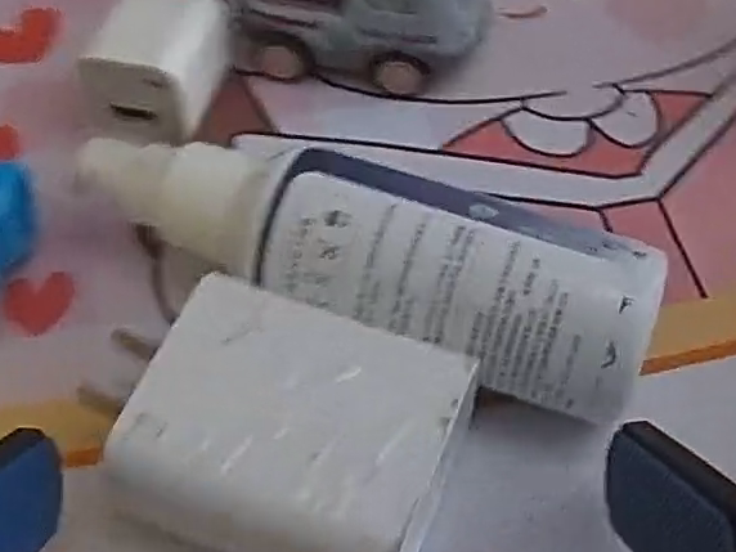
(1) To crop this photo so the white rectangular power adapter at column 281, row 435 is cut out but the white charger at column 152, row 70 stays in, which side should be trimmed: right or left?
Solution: right
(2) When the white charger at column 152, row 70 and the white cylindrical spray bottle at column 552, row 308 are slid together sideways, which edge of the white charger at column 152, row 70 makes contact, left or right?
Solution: right
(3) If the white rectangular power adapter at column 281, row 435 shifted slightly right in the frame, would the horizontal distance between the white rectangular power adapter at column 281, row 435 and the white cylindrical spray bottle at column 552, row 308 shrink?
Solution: yes
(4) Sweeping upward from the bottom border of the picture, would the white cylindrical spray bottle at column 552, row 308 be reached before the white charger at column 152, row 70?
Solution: yes
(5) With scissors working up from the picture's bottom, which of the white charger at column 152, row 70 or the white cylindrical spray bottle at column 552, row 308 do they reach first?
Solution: the white cylindrical spray bottle
